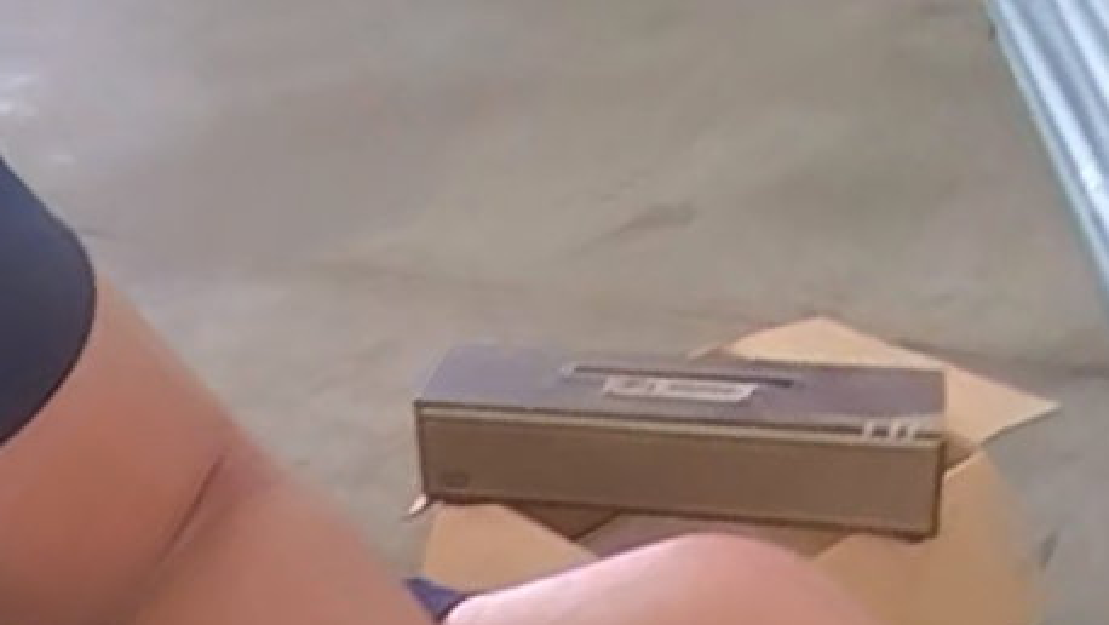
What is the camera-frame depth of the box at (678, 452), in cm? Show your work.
Opposite edges: (415, 415), (944, 456)
Real size parallel to the image plane ≈ 37.7 cm
Size in pixels = sqrt((944 - 415)^2 + (456 - 415)^2) = 531 px
Focal length ≈ 1420 px
Distance = focal length * real size / size in pixels = 1420 * 37.7 / 531 = 100.8 cm
